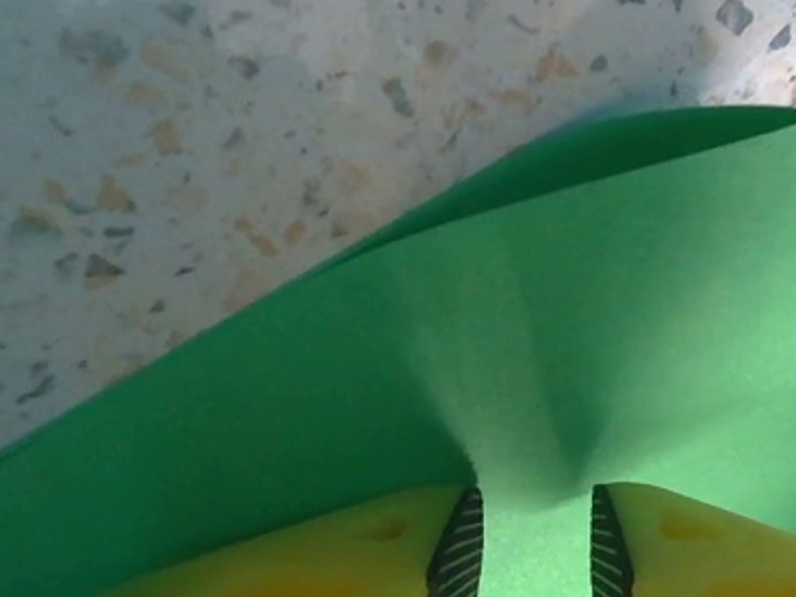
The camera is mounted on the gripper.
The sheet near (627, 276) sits 3.0 cm from the gripper's fingertips.
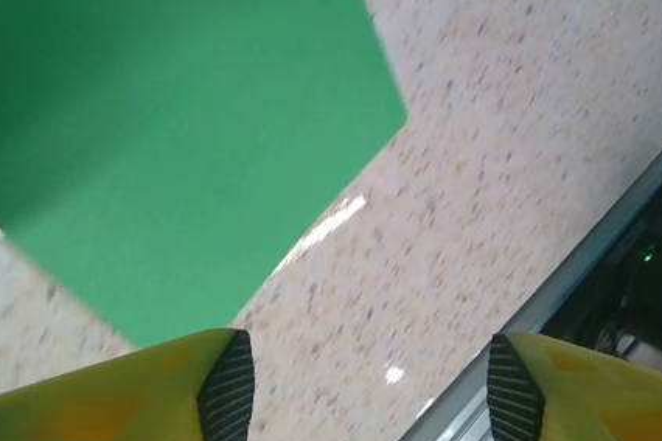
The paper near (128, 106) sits 6.6 cm from the gripper's fingertips.
